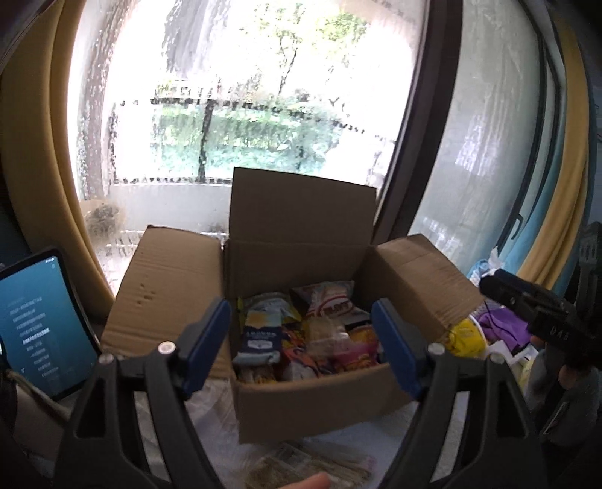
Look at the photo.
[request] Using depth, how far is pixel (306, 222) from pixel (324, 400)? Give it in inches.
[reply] Roughly 10.7 inches.
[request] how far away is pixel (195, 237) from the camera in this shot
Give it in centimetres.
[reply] Roughly 30.6 centimetres from the viewpoint.
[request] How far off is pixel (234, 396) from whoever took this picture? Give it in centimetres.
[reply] Depth: 15.6 centimetres.
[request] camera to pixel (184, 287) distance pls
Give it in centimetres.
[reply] Roughly 22.0 centimetres.
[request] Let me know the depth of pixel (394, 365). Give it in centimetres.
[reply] 8.2 centimetres from the camera.
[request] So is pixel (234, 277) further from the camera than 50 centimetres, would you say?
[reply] Nope.
